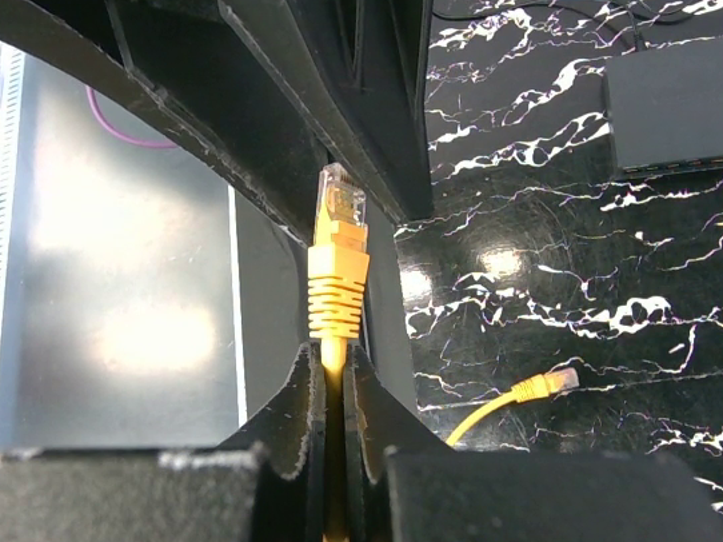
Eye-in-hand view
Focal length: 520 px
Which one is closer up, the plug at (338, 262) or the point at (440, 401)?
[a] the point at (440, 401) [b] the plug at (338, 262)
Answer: [b]
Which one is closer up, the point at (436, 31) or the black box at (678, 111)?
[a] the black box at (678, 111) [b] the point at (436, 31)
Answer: [a]
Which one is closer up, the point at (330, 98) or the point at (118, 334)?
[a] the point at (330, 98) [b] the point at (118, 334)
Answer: [a]
